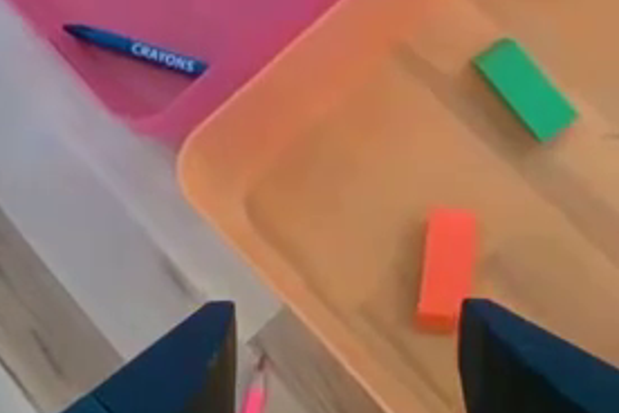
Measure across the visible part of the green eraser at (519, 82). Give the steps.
True size ≈ 4.8 cm
Opposite edges: (489, 48), (561, 131)
Size in pixels = √((561 - 489)² + (131 - 48)²) = 110 px
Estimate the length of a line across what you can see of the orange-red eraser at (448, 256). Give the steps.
True size ≈ 5.2 cm
Opposite edges: (441, 334), (453, 209)
Size in pixels = √((453 - 441)² + (334 - 209)²) = 126 px
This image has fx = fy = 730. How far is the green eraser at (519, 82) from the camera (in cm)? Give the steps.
Depth = focal length × true size / size in pixels = 730 × 4.8 / 110 = 31.9 cm
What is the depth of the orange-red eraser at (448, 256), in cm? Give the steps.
Depth = focal length × true size / size in pixels = 730 × 5.2 / 126 = 30.1 cm
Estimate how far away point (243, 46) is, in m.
0.341
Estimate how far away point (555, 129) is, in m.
0.308
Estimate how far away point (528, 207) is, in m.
0.310
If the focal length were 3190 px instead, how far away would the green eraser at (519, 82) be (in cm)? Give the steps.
Depth = focal length × true size / size in pixels = 3190 × 4.8 / 110 = 139.2 cm
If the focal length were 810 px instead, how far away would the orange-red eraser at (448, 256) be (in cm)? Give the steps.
Depth = focal length × true size / size in pixels = 810 × 5.2 / 126 = 33.4 cm
